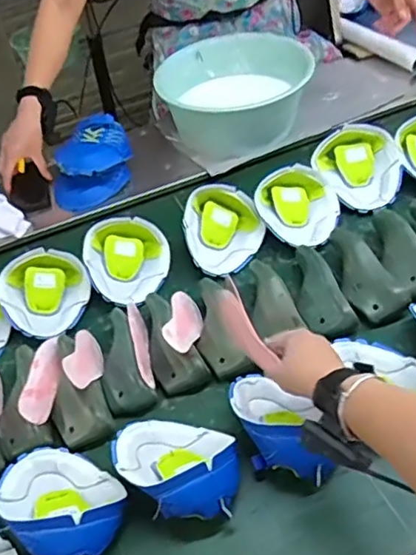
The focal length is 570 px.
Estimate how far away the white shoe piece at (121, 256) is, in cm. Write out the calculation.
Edges: (126, 217), (126, 306)
Actual size ~ 14.7 cm
Size in pixels = 306 - 217 = 89 px
Depth = focal length * actual size / size in pixels = 570 * 14.7 / 89 = 94.1 cm
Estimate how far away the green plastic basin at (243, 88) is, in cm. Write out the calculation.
Edges: (153, 75), (312, 75)
Actual size ~ 32.2 cm
Size in pixels = 312 - 153 = 159 px
Depth = focal length * actual size / size in pixels = 570 * 32.2 / 159 = 115.4 cm
